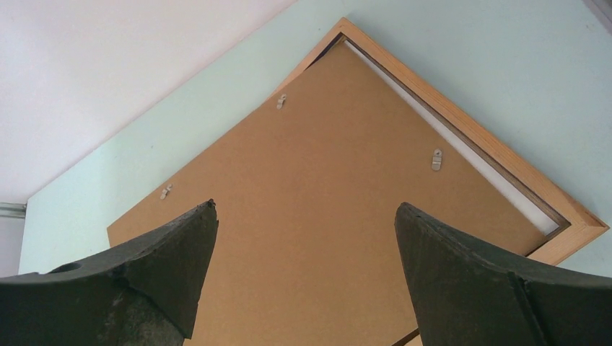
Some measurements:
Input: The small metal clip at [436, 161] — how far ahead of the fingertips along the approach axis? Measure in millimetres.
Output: 117 millimetres.
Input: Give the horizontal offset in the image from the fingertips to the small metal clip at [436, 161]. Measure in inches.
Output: 5.0 inches to the right.
